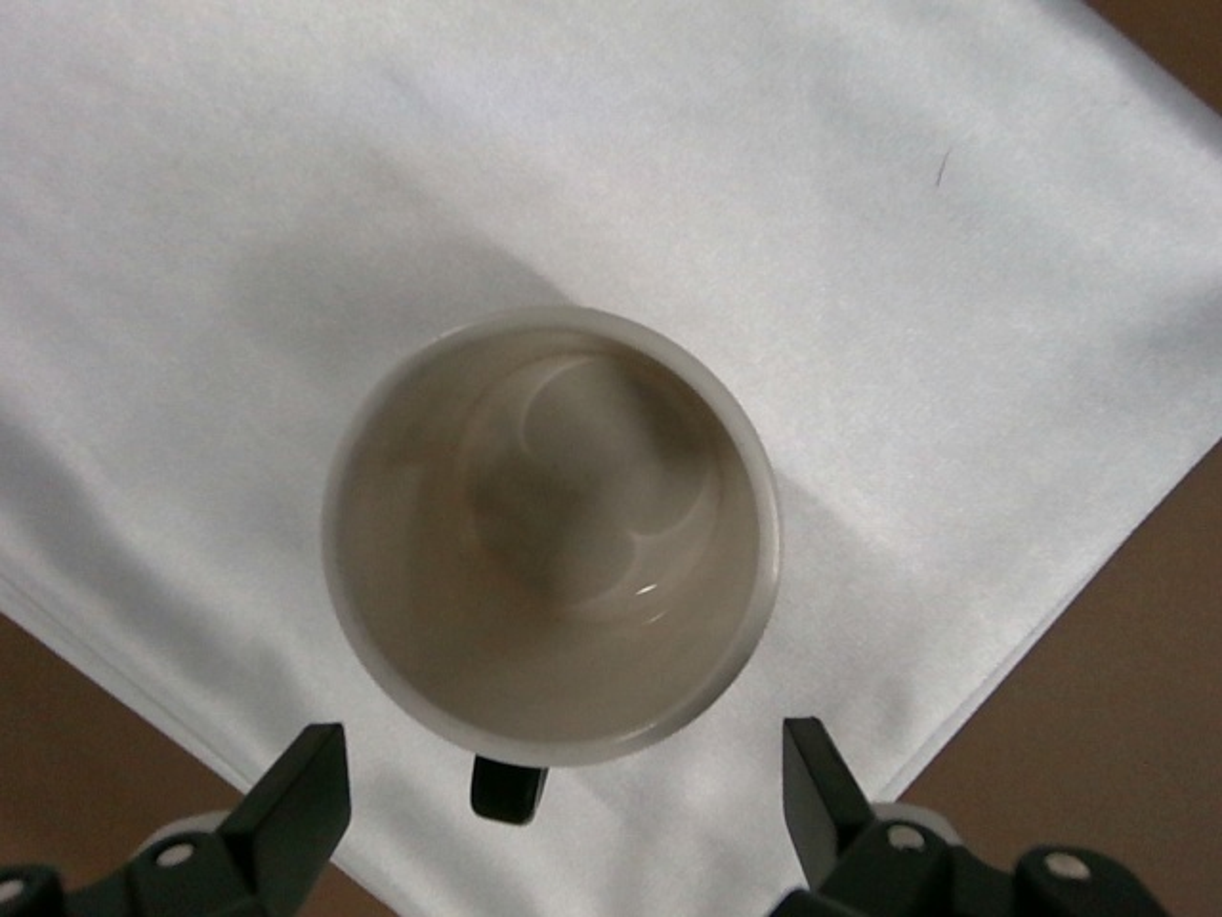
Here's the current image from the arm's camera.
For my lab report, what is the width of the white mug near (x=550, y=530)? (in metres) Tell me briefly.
Around 0.099 m across.

